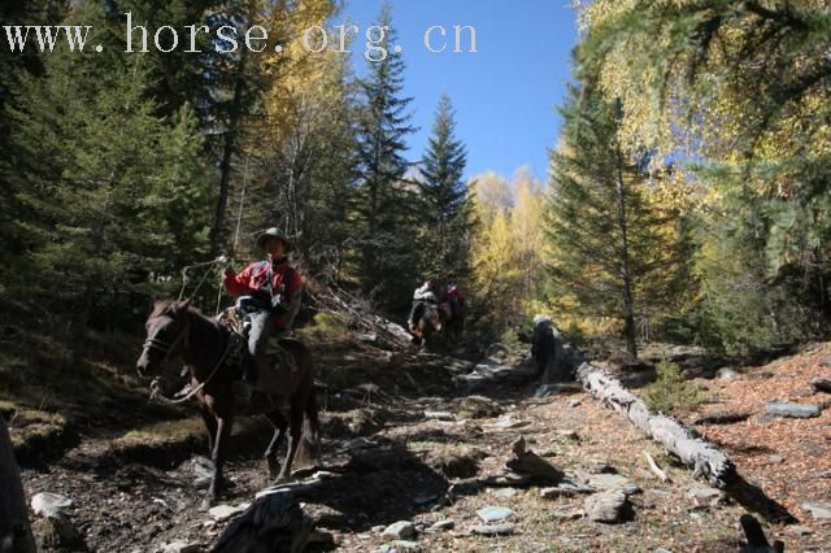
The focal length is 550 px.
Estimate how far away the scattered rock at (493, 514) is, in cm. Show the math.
Edge pixels: (476, 514), (515, 514)
Real size ≈ 38.0 cm
Apparent size = 515 − 476 = 39 px
Distance from the camera = focal length × real size / apparent size = 550 × 38.0 / 39 = 535.9 cm
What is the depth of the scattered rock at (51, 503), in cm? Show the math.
Edge pixels: (30, 499), (70, 507)
Real size ≈ 38.3 cm
Apparent size = √((70 − 30)² + (507 − 499)²) = 41 px
Distance from the camera = focal length × real size / apparent size = 550 × 38.3 / 41 = 513.8 cm
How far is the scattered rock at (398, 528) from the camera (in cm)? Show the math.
Edge pixels: (381, 532), (416, 532)
Real size ≈ 32.0 cm
Apparent size = 416 − 381 = 35 px
Distance from the camera = focal length × real size / apparent size = 550 × 32.0 / 35 = 502.9 cm
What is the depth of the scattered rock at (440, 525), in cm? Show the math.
Edge pixels: (430, 526), (455, 524)
Real size ≈ 23.8 cm
Apparent size = √((455 − 430)² + (526 − 524)²) = 25 px
Distance from the camera = focal length × real size / apparent size = 550 × 23.8 / 25 = 523.6 cm
